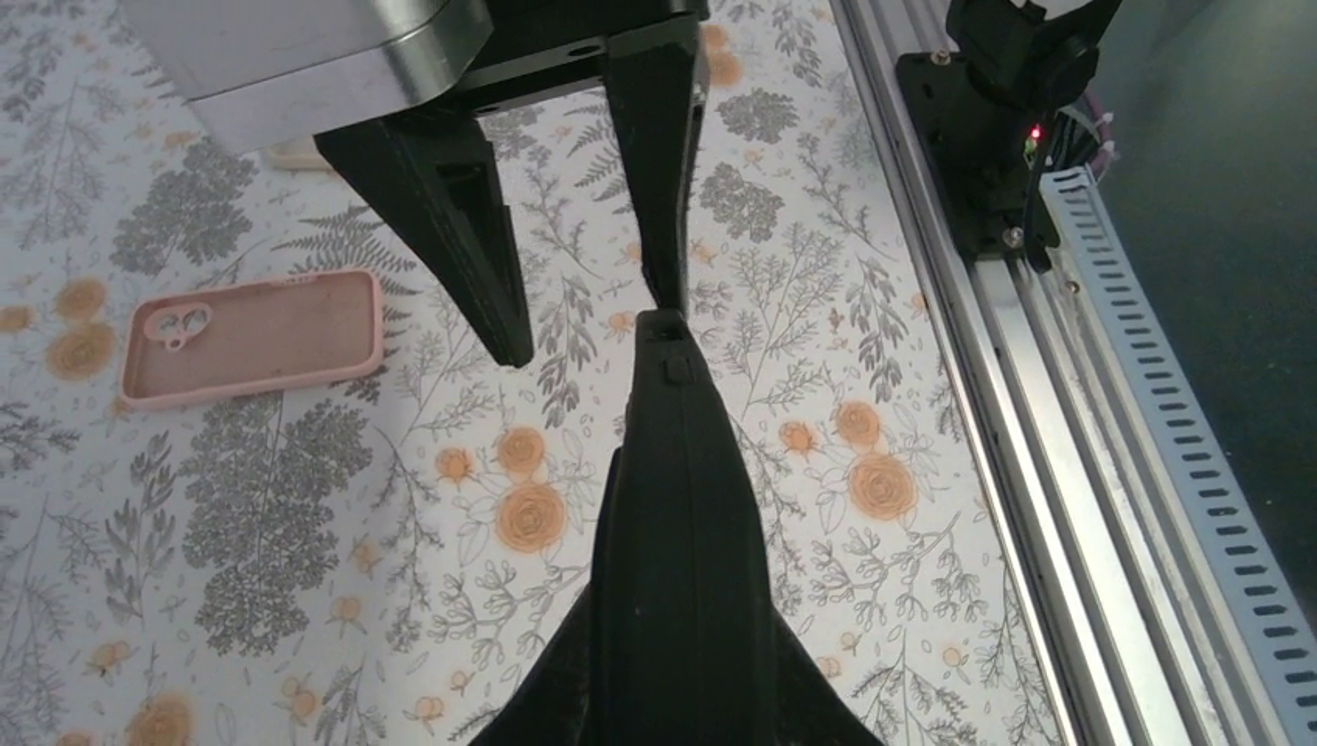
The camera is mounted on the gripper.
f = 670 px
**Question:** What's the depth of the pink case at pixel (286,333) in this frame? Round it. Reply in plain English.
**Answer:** From the lens, the pink case at pixel (286,333) is about 17 inches away.

